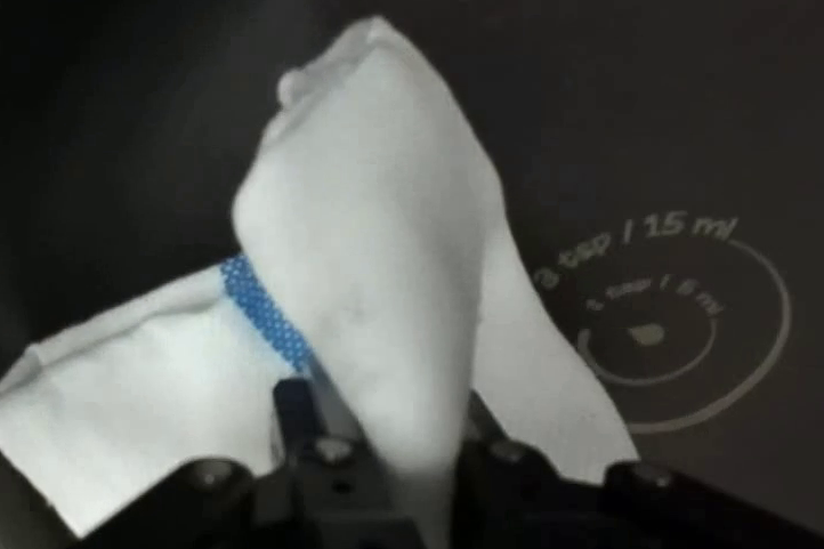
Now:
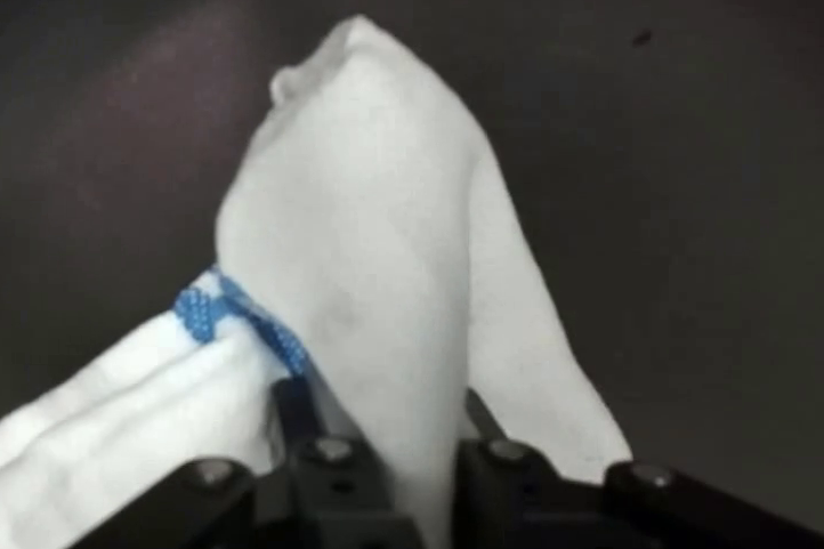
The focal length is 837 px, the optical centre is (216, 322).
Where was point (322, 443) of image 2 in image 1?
on the gripper
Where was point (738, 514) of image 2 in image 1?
on the gripper
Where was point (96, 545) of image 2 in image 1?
on the gripper
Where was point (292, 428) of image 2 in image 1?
on the gripper
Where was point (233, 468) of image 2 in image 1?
on the gripper
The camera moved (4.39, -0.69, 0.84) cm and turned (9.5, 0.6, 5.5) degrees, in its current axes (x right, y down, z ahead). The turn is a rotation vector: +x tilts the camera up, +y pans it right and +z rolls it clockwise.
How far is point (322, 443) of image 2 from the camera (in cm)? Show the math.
In image 1: it moves with the camera, so can't triangulate
Depth: about 13.2 cm
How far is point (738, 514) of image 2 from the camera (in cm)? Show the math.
In image 1: it moves with the camera, so can't triangulate
Depth: about 11.5 cm
